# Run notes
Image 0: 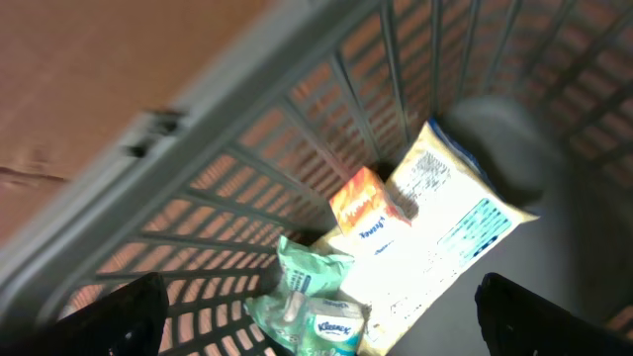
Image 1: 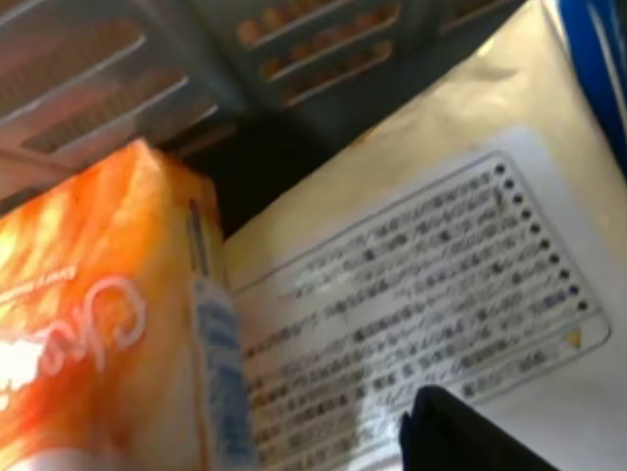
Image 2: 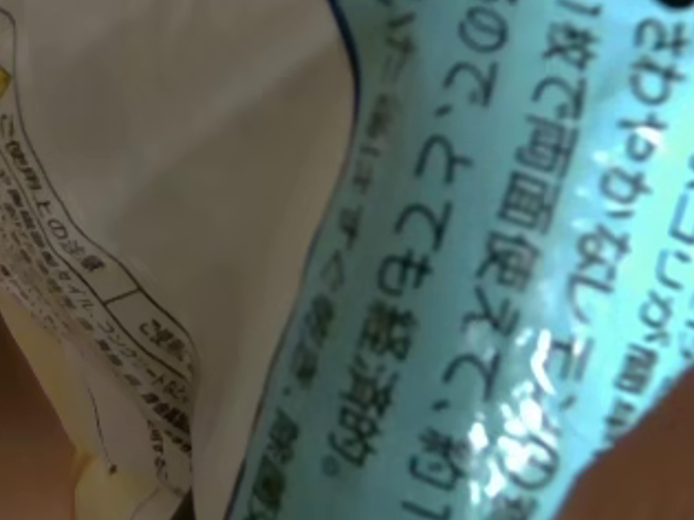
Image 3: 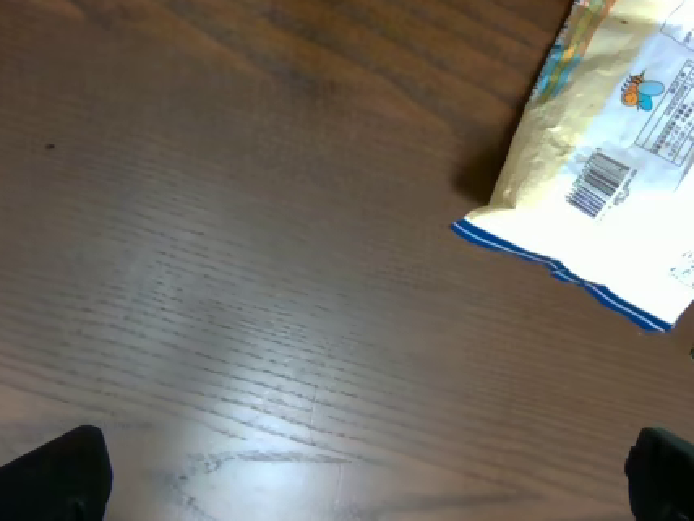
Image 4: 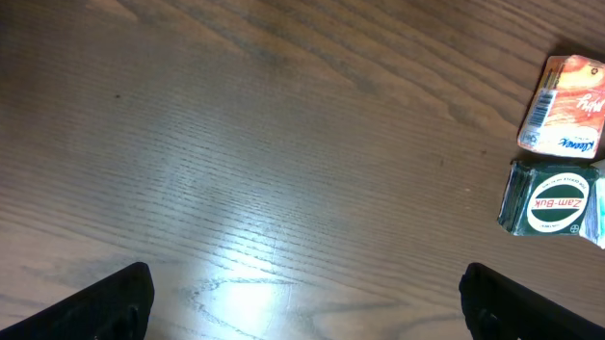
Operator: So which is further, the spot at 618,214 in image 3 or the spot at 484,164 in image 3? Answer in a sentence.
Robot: Depth comparison of the spot at 618,214 in image 3 and the spot at 484,164 in image 3: the farther is the spot at 484,164 in image 3.
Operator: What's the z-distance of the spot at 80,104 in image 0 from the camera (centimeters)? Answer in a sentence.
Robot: The spot at 80,104 in image 0 lies at roughly 29.5 cm from the camera.
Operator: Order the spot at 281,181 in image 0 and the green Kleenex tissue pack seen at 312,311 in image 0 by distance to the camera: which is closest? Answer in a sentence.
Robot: The spot at 281,181 in image 0 and the green Kleenex tissue pack seen at 312,311 in image 0 differ in depth, and the closer of them is the spot at 281,181 in image 0.
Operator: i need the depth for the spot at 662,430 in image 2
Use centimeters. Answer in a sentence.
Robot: The camera depth at the spot at 662,430 in image 2 is 74.1 cm.
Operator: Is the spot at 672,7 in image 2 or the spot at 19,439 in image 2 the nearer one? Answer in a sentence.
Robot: For the spot at 672,7 in image 2 versus the spot at 19,439 in image 2, closer to the camera is the spot at 672,7 in image 2.
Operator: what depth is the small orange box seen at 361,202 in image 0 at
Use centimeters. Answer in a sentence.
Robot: In camera coordinates, the small orange box seen at 361,202 in image 0 has a depth of 29.3 cm.
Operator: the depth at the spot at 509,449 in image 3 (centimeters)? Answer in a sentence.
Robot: The spot at 509,449 in image 3 sits 29.5 cm from the camera.
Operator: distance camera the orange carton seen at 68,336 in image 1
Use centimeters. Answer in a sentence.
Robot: The camera sees the orange carton seen at 68,336 in image 1 at a depth of 10.3 cm.
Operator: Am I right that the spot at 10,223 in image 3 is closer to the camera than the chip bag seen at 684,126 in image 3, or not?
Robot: No
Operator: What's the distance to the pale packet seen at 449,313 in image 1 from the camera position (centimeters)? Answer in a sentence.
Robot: Looking through the camera, the pale packet seen at 449,313 in image 1 is about 11.8 cm away.
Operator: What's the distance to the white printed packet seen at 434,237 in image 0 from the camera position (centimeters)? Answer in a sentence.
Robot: Relative to the camera, the white printed packet seen at 434,237 in image 0 sits at a depth of 28.8 cm.
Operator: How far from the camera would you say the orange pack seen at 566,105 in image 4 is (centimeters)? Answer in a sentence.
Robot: The camera depth at the orange pack seen at 566,105 in image 4 is 23.4 cm.
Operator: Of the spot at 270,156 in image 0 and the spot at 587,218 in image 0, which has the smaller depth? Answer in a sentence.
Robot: Between the spot at 270,156 in image 0 and the spot at 587,218 in image 0, the one more in the foreground is the spot at 270,156 in image 0.
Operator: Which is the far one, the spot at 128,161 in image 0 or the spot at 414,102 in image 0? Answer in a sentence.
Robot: When the spot at 128,161 in image 0 and the spot at 414,102 in image 0 are compared by camera distance, the farther is the spot at 414,102 in image 0.
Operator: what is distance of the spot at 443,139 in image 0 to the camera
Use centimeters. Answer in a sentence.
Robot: From where the picture was taken, the spot at 443,139 in image 0 is about 30.9 cm away.
